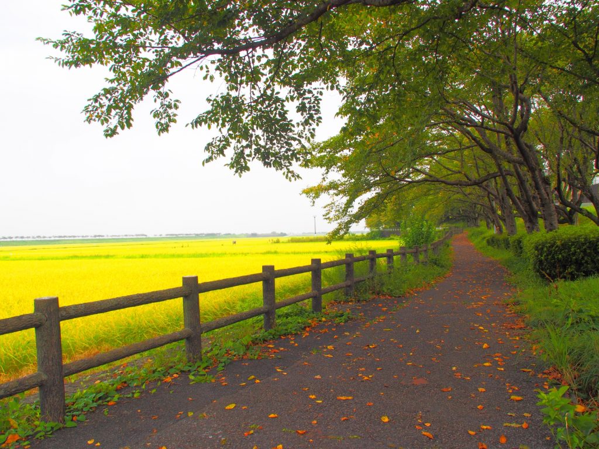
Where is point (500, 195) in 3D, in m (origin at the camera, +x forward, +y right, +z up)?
(23.53, 11.97, 1.72)

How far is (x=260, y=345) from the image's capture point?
6.47 meters

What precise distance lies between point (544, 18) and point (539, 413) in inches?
341

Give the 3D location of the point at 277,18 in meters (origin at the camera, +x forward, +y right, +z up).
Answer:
(6.95, -0.39, 3.62)

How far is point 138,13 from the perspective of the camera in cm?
712

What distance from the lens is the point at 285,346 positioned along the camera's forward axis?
21.0 feet

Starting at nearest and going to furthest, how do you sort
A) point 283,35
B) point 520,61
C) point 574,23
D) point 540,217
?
point 283,35, point 574,23, point 520,61, point 540,217

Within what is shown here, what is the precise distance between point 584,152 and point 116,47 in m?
18.6

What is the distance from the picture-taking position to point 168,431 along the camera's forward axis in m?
3.65

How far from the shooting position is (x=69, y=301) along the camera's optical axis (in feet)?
38.5

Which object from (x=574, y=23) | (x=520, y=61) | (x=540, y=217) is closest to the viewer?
(x=574, y=23)

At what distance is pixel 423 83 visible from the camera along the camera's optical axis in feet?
26.3

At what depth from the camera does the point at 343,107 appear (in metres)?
8.34

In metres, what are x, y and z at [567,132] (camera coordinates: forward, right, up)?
(15.01, 10.17, 3.50)

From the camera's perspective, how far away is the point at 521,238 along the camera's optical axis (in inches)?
656

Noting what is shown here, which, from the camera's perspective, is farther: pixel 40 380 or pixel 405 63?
pixel 405 63

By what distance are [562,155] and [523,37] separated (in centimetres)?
551

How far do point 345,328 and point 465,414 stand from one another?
3.75 metres

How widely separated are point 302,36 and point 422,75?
8.56 feet

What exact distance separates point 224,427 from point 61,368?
6.05ft

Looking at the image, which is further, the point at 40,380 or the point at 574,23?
the point at 574,23

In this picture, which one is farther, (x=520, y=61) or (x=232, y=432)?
(x=520, y=61)

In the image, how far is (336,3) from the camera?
6.13 metres
